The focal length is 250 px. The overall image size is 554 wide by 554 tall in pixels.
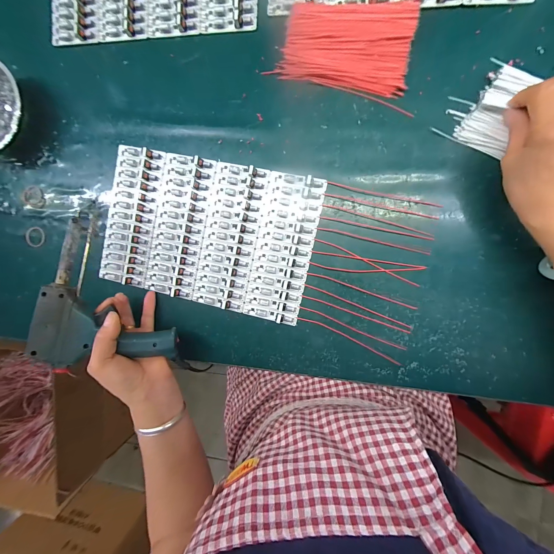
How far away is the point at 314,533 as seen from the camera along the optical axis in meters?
0.18

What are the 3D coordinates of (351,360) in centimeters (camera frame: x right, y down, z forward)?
(9.7, 10.9, 32.6)

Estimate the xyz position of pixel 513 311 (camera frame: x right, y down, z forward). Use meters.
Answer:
(0.280, 0.040, 0.295)

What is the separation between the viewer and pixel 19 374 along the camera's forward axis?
31.79 inches

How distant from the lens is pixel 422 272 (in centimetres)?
30.9

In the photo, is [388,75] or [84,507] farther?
[84,507]

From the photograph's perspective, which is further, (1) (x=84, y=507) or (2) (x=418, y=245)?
(1) (x=84, y=507)

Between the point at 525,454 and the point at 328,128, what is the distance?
0.75 m

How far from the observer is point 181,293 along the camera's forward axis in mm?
354

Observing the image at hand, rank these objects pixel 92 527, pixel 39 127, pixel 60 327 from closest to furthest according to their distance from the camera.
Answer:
pixel 60 327 < pixel 39 127 < pixel 92 527

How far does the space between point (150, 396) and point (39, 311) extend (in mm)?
157

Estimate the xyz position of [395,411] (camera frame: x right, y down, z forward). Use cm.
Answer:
(12.3, 13.9, 25.8)

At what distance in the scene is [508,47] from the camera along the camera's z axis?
282 mm

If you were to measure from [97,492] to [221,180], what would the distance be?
59.96 inches

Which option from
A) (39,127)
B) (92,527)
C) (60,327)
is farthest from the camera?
(92,527)

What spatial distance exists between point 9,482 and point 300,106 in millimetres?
1255

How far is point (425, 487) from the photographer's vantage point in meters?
0.19

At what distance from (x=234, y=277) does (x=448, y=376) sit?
298 millimetres

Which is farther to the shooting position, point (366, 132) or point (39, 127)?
point (39, 127)

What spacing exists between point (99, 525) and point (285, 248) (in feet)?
4.99

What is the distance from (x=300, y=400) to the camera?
377 mm

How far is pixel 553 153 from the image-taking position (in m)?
0.22

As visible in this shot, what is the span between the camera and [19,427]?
839 mm
